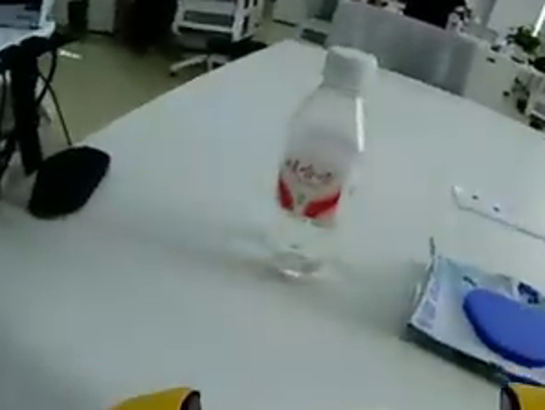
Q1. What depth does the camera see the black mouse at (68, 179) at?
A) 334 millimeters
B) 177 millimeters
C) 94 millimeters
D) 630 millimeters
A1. A) 334 millimeters

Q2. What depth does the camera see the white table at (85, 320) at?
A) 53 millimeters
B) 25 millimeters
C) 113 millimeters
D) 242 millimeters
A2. D) 242 millimeters

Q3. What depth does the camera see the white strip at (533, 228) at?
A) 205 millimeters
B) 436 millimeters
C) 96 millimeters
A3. B) 436 millimeters

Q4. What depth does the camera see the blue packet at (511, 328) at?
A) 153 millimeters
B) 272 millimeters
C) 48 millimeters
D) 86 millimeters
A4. B) 272 millimeters

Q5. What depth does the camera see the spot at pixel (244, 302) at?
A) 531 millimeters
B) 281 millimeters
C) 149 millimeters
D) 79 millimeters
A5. B) 281 millimeters

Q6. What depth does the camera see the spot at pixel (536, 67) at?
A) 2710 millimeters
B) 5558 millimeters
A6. A) 2710 millimeters

